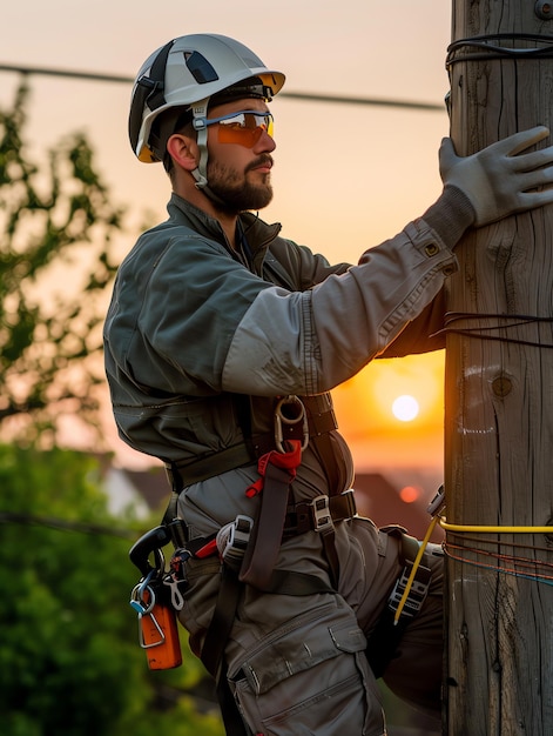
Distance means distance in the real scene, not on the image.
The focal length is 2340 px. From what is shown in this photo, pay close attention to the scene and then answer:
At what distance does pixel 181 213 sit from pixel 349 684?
5.51 ft

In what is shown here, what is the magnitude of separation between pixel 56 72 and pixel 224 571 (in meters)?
8.58

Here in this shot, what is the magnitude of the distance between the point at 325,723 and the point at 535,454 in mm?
1032

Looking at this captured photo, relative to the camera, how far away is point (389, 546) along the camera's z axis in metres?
7.72

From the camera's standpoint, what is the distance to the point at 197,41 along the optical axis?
25.1 ft

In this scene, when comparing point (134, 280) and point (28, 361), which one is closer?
point (134, 280)

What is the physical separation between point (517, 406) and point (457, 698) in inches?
34.2

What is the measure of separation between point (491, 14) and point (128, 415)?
1.69 meters

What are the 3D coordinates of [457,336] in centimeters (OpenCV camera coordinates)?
(52, -9, 668)

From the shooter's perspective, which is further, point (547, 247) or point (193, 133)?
point (193, 133)

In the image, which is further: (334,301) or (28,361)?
(28,361)

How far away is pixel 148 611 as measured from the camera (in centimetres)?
739

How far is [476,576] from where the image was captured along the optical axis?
6514mm

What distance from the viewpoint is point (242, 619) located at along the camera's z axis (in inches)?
276

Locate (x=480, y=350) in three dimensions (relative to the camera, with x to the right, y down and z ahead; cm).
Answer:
(57, -5, 653)

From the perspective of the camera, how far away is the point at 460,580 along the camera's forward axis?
659 cm

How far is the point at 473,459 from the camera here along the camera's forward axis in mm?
6524

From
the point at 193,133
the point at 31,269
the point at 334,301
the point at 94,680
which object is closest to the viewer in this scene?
the point at 334,301

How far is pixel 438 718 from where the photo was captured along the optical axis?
7.80 m

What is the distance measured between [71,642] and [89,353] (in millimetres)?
12678

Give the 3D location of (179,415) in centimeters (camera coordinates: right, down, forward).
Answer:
(-29, 14, 704)

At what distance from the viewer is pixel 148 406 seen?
7.11 meters

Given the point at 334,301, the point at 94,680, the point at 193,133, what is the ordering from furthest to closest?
the point at 94,680 > the point at 193,133 > the point at 334,301
